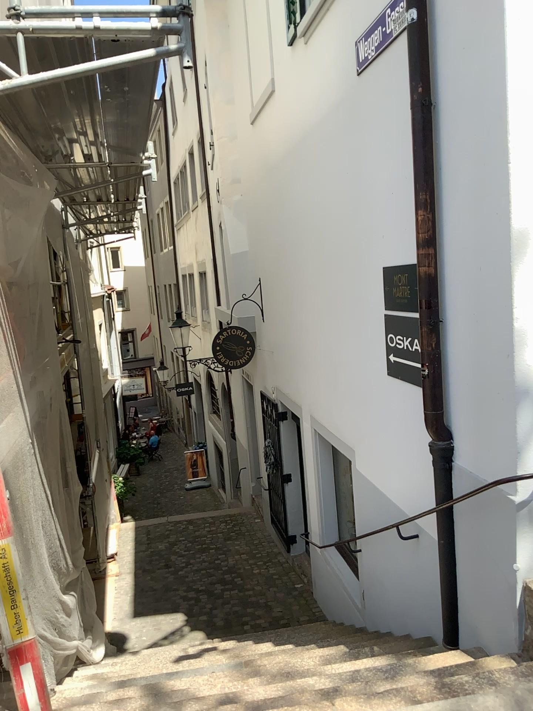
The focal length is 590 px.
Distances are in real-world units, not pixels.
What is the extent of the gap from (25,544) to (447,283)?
93.8 inches

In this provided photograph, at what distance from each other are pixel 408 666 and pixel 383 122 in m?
2.95

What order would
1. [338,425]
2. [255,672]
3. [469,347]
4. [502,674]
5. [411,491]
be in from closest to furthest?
[502,674]
[469,347]
[255,672]
[411,491]
[338,425]

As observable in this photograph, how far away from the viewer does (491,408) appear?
105 inches

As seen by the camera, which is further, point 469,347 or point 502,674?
point 469,347

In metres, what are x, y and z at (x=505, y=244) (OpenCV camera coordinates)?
(0.96, -0.44, 2.40)

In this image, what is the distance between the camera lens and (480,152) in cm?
255

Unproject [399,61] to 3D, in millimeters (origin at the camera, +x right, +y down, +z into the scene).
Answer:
(755, -1669, 3381)

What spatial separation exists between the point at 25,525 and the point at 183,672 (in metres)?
1.49

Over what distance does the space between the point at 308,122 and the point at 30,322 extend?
2.71m

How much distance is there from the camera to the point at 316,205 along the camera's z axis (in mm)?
4840

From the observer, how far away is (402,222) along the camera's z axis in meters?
3.42

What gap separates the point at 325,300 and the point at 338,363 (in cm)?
57

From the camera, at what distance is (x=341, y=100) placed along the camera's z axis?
13.6ft

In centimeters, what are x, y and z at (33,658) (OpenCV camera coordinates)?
(-108, 140, 273)

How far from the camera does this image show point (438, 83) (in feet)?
9.24

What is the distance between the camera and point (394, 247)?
11.6ft

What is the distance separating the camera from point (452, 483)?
3.09m

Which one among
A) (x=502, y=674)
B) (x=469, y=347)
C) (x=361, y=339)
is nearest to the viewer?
(x=502, y=674)

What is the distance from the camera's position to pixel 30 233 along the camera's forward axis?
388 centimetres

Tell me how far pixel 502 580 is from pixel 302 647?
1741 mm

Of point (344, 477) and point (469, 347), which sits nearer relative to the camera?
point (469, 347)

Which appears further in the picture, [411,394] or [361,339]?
[361,339]
